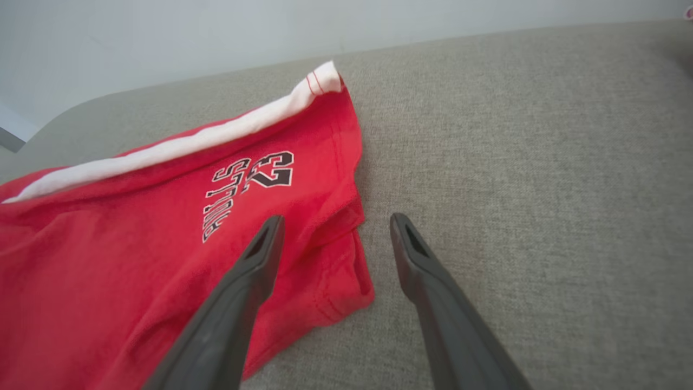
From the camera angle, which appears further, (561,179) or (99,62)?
(99,62)

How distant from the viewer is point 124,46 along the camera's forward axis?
40.1 centimetres

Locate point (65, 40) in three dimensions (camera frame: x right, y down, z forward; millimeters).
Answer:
(-456, -248, 404)

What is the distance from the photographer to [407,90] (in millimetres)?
160

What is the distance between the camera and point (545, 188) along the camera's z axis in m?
0.109

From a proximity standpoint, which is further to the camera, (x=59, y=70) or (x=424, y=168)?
(x=59, y=70)

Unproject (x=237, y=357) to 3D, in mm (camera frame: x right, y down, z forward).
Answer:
(-27, 40, 65)

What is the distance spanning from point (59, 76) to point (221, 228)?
0.645m

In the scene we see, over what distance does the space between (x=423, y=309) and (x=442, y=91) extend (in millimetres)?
128

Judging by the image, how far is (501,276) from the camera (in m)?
0.094

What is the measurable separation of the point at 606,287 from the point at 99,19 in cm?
60.1

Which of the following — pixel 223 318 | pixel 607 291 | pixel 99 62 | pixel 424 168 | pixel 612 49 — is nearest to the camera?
pixel 223 318

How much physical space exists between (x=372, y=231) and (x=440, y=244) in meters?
0.027

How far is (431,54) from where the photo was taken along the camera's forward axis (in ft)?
0.599

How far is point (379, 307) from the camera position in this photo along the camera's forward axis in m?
0.095

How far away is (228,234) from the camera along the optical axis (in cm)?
11.8

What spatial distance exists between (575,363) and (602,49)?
7.52 inches

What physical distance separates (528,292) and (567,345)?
0.059ft

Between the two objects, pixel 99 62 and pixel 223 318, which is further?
pixel 99 62

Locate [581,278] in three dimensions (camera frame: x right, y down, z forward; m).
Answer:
(0.081, 0.030, 0.089)

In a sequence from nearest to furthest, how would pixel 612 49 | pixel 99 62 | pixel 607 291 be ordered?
pixel 607 291
pixel 612 49
pixel 99 62

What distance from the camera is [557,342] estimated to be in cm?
8.1

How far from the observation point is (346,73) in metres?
0.190
